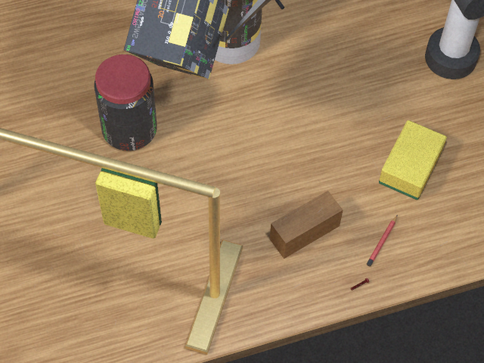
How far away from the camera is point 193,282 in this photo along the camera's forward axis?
1.505 metres

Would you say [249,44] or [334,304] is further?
[249,44]

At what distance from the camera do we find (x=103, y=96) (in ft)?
4.910

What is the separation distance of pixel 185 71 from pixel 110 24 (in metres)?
0.374

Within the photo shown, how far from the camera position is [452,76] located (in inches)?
65.47

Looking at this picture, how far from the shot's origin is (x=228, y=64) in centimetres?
167.9

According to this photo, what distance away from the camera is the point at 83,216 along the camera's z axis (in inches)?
61.04

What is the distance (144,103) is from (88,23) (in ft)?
0.864

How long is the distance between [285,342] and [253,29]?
1.498 ft

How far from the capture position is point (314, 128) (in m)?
1.627

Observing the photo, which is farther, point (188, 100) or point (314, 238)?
point (188, 100)

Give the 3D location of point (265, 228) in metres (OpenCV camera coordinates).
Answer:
(0.032, 0.064, 1.547)

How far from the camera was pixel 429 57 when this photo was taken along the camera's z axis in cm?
166.5

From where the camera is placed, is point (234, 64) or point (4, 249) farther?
point (234, 64)

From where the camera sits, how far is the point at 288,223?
149.7 cm

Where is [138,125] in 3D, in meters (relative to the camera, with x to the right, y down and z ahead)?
(-0.142, -0.077, 1.545)

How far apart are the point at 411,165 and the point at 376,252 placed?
5.17 inches
